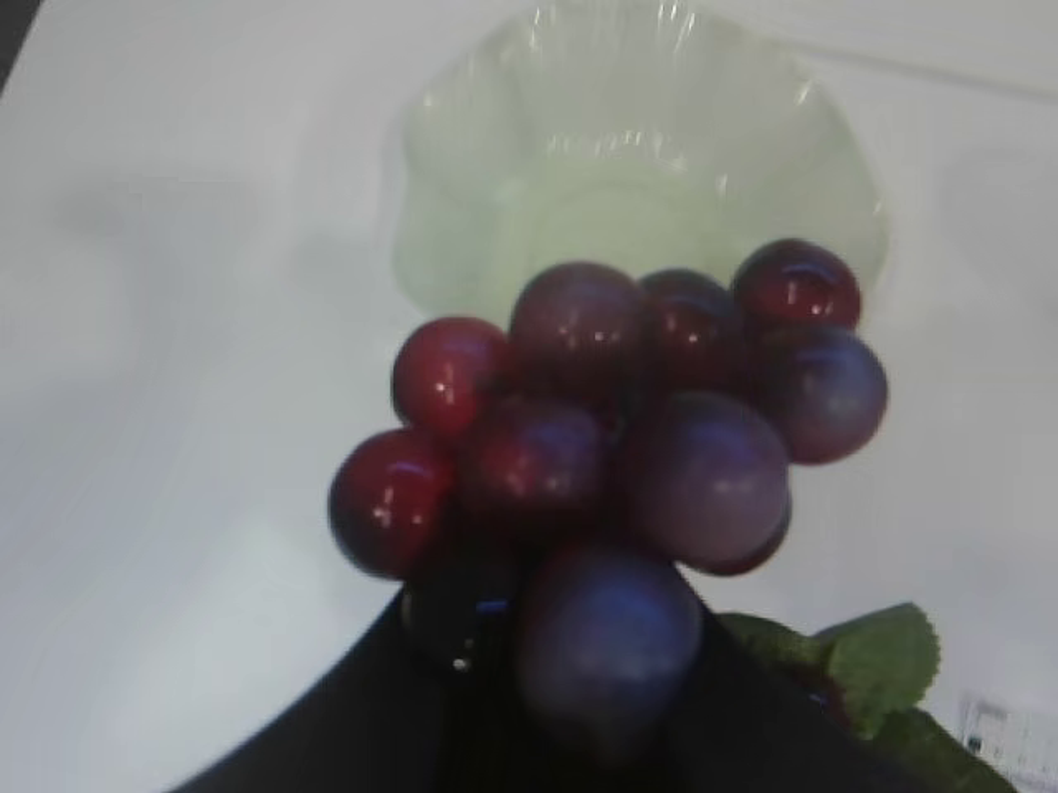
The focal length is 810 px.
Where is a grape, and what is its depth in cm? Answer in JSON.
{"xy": [612, 618], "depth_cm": 8.1}
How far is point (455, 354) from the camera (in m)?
0.108
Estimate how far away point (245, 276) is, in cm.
39.6
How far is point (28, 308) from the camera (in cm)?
38.2
